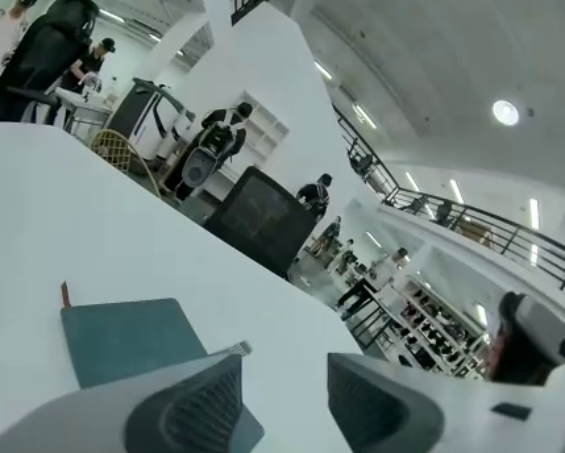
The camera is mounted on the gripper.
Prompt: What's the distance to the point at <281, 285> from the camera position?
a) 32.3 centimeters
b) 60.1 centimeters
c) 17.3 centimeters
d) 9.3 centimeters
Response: b

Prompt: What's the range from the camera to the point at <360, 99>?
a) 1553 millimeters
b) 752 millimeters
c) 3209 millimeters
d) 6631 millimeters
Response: d

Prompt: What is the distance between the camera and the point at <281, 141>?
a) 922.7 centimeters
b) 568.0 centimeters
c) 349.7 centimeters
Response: c

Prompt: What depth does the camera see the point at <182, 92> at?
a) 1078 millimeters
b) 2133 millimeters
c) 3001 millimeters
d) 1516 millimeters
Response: c

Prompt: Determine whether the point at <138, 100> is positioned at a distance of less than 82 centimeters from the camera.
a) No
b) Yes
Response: a

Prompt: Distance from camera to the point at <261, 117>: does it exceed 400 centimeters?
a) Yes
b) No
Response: b

